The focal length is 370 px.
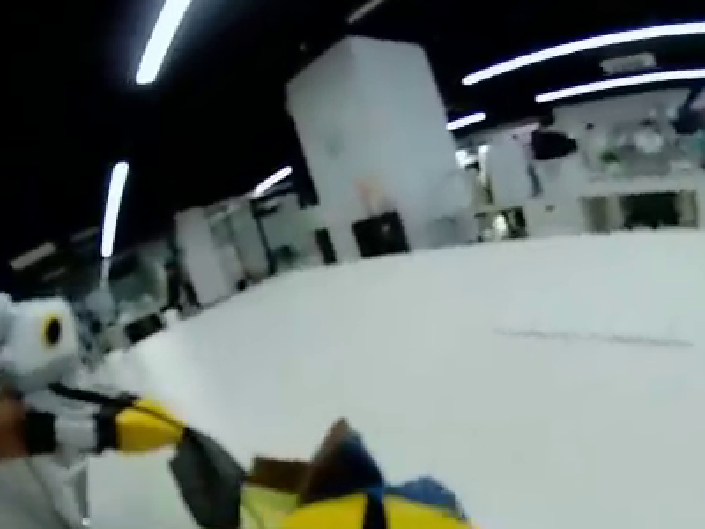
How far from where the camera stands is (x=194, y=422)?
1.582 ft

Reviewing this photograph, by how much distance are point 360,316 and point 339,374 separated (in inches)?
10.82

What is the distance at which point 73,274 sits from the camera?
4.591m

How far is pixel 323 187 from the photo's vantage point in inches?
135.97

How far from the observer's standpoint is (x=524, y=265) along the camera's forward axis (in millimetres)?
777

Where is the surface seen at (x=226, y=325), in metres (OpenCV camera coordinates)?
(-0.412, 0.189, 1.145)

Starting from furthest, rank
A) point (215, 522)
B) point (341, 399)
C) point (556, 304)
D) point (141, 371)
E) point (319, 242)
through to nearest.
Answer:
1. point (319, 242)
2. point (141, 371)
3. point (556, 304)
4. point (341, 399)
5. point (215, 522)

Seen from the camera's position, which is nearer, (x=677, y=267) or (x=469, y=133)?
(x=677, y=267)

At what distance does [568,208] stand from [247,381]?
2157mm

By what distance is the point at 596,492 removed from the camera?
16.8 centimetres

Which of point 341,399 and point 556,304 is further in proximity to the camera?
point 556,304

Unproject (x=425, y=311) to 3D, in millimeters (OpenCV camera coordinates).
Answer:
(136, 85, 672)

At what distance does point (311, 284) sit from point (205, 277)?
16.043 feet

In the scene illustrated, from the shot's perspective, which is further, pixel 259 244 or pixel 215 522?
pixel 259 244

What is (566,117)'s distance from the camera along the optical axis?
5.224 m

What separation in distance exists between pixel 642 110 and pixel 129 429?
688.1 cm

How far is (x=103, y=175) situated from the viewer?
4.036 metres

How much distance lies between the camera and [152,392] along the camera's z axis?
2.253 feet

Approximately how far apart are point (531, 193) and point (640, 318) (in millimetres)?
2127

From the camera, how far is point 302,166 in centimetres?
360.4

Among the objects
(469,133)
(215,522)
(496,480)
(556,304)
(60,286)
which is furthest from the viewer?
(469,133)

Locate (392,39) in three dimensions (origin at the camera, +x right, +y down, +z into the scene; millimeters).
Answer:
(348, -2179, 3063)

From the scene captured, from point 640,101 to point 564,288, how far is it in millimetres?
6363
